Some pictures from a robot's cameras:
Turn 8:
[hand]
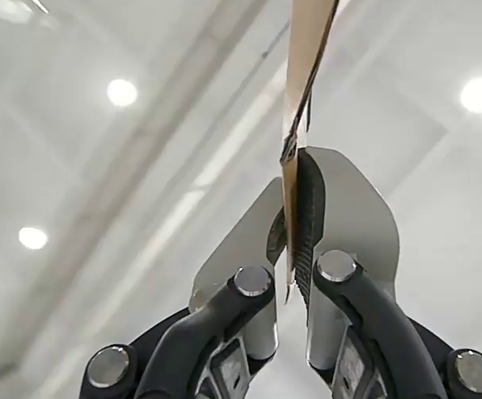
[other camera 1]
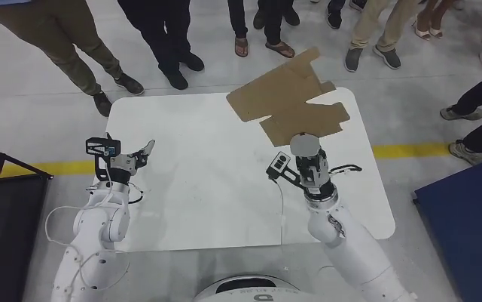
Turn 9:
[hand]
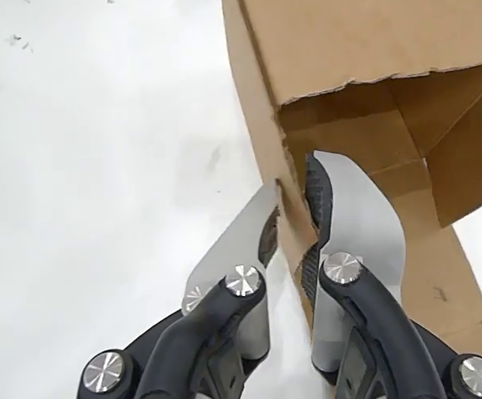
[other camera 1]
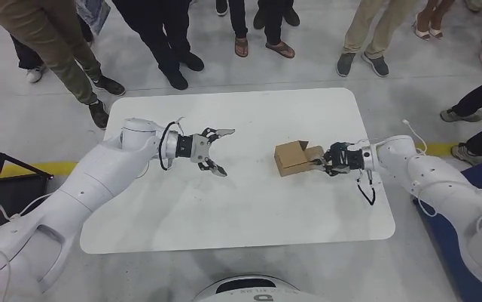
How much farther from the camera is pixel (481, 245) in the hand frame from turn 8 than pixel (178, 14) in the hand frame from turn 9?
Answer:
9.5 ft
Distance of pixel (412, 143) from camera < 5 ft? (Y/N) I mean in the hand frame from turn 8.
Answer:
N
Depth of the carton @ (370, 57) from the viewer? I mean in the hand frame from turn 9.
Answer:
0.3 ft
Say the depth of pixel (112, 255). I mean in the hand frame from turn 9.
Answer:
0.6 ft
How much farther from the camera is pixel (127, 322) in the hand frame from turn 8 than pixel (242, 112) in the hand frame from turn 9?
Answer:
15.3 ft
